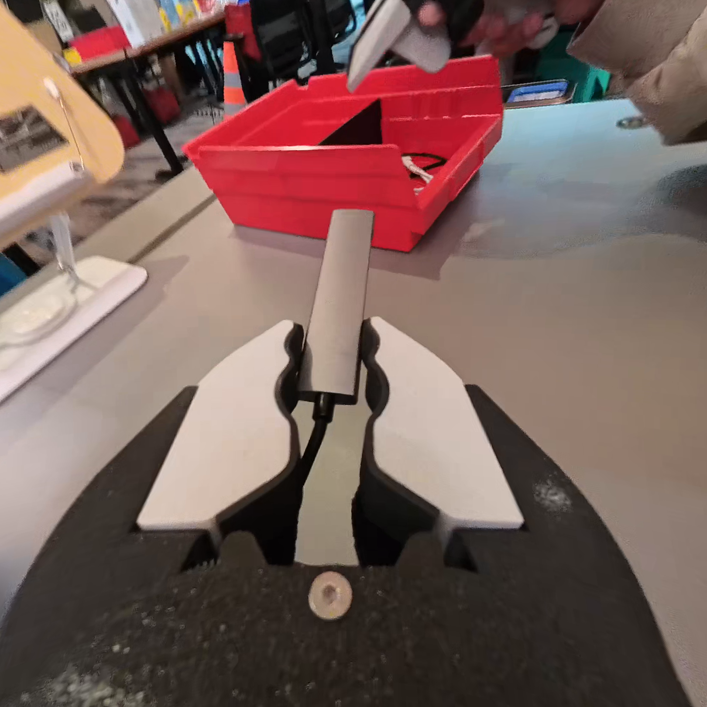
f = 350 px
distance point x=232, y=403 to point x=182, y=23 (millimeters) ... 3206
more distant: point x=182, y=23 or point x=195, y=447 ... point x=182, y=23
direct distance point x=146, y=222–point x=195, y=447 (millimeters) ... 603
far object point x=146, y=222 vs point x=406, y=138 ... point x=146, y=222
